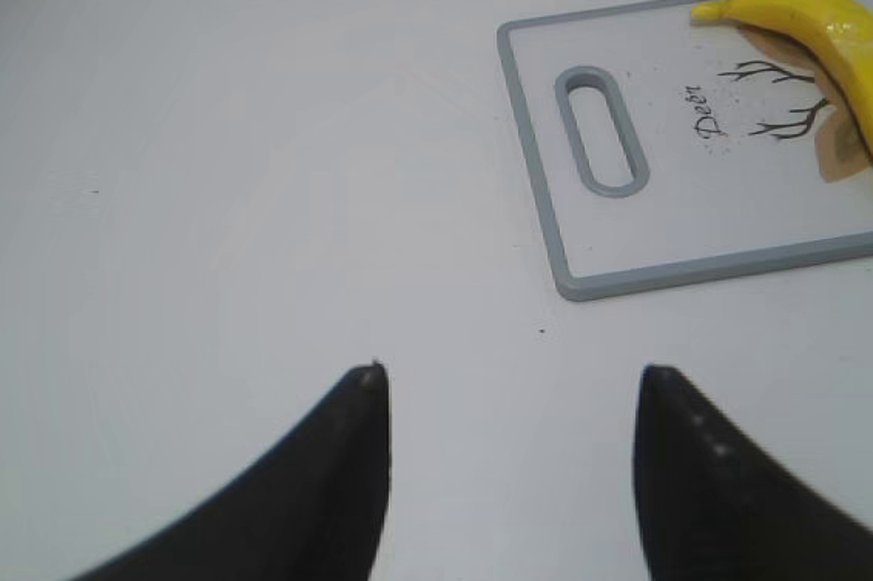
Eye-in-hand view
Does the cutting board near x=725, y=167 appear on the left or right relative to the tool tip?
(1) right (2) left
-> (1) right
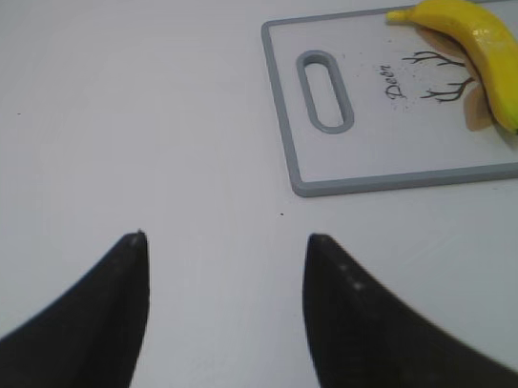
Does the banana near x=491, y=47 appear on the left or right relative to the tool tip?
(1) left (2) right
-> (2) right
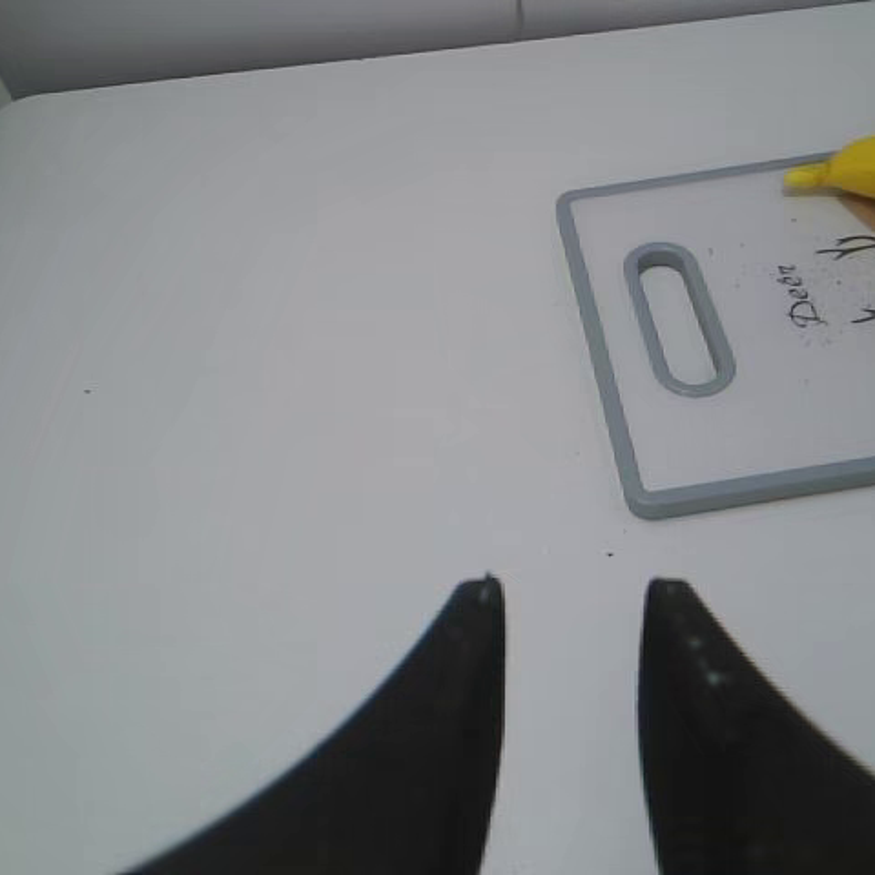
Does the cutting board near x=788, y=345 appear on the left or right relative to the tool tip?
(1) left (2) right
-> (2) right
